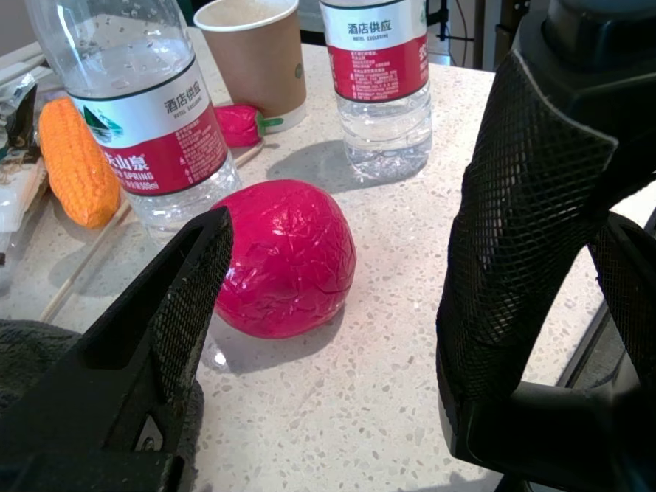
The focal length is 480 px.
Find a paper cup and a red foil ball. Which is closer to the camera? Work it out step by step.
Paper cup: pixel (257, 46), depth ≈ 35.2 cm
Red foil ball: pixel (286, 257), depth ≈ 21.2 cm
Compare the depths: 21.2 < 35.2
Answer: red foil ball
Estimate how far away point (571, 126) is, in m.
0.065
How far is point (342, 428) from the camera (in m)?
0.219
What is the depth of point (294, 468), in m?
0.209
